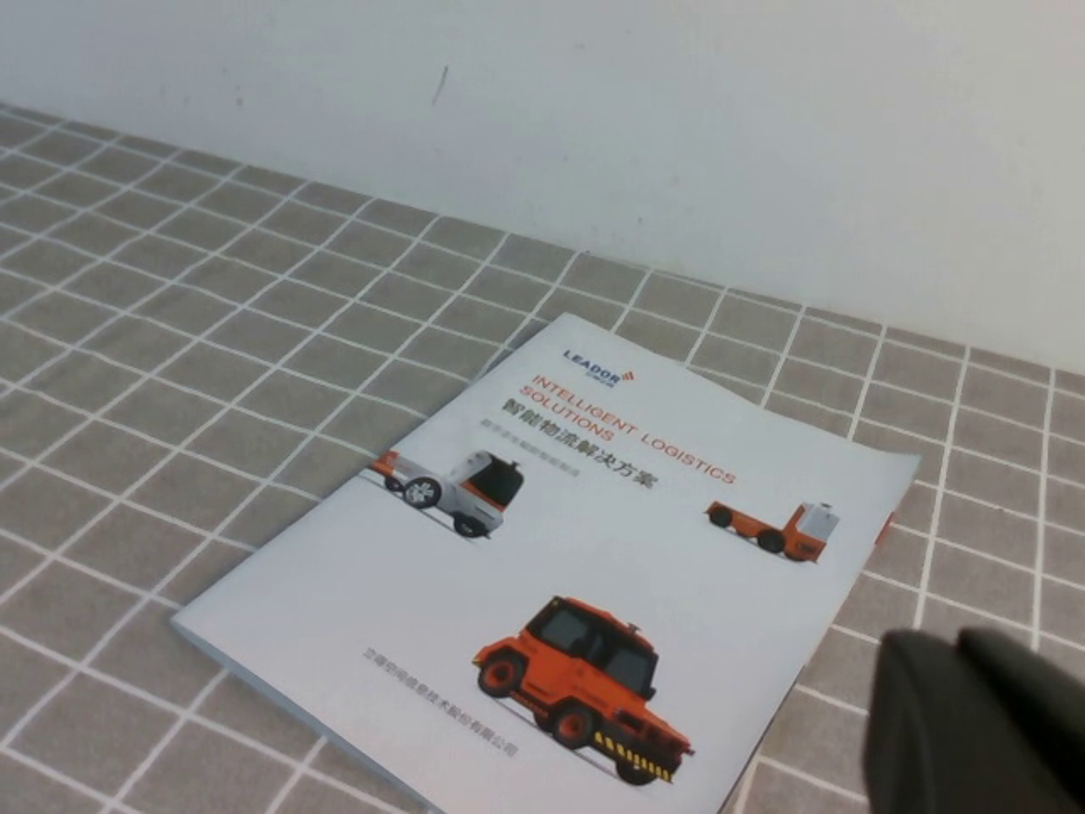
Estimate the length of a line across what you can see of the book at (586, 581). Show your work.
Physical size ≈ 21.9 cm
Edges: (378, 457), (782, 698)
Size in pixels = √((782 - 378)² + (698 - 457)²) = 470 px
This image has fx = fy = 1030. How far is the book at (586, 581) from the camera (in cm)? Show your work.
Distance from the camera = focal length · physical size / size in pixels = 1030 · 21.9 / 470 = 48.0 cm
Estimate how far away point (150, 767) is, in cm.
36.5
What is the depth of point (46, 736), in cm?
37.0
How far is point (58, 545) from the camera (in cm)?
44.3
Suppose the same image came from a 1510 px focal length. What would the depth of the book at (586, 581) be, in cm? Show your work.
Distance from the camera = focal length · physical size / size in pixels = 1510 · 21.9 / 470 = 70.4 cm
